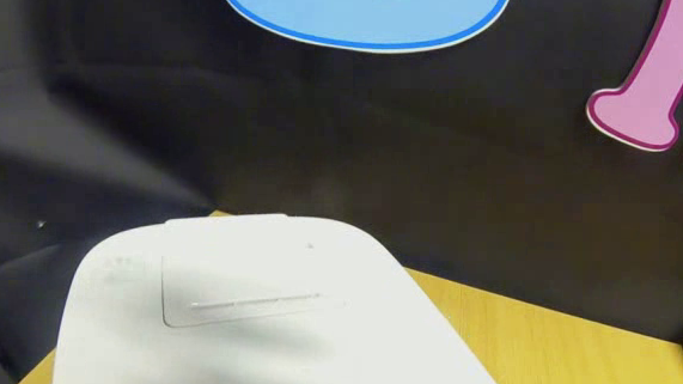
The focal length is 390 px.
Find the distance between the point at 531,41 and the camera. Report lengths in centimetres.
About 30.8 cm.
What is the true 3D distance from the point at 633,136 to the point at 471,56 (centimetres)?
About 19.8 cm.
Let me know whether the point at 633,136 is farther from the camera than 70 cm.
Nope.
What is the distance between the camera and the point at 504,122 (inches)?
About 14.6 in.
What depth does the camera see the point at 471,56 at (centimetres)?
About 33.8 cm.
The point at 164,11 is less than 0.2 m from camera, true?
Nope.
